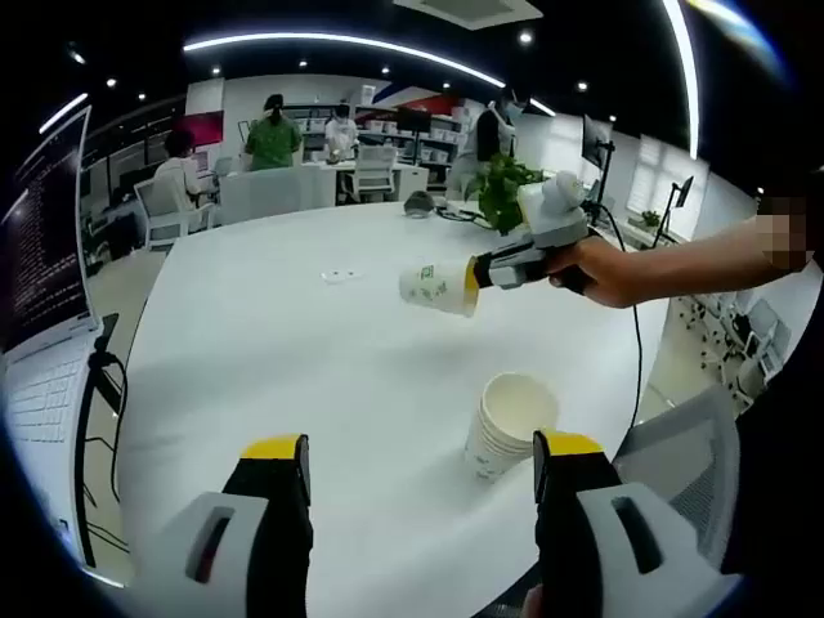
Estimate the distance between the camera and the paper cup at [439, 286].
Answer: 0.311 metres
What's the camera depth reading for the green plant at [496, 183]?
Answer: 0.740 metres
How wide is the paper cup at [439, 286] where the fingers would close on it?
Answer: 0.051 metres
